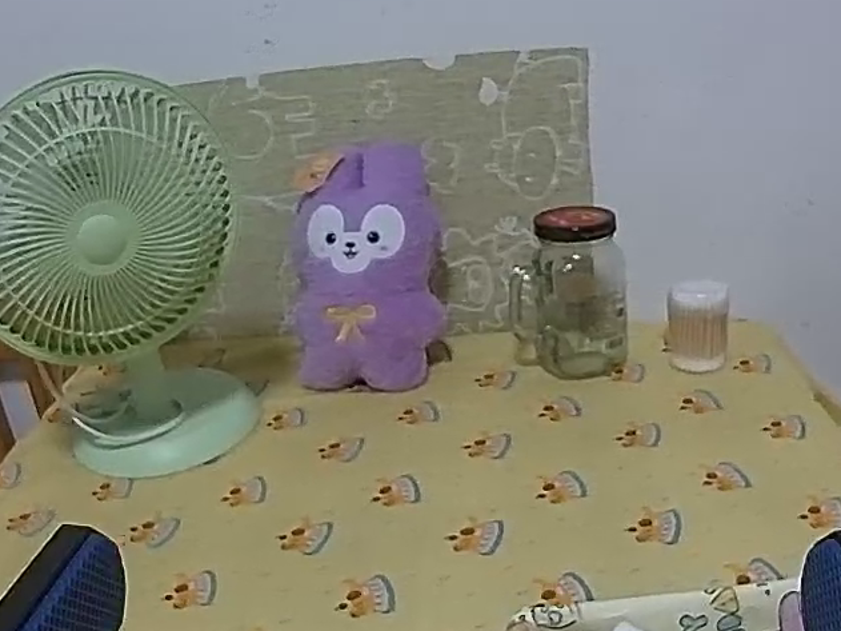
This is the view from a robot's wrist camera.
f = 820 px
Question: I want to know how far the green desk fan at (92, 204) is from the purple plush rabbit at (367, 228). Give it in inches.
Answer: 10.5

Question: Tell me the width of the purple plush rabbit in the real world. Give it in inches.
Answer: 4.7

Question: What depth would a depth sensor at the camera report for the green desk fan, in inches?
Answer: 20.1

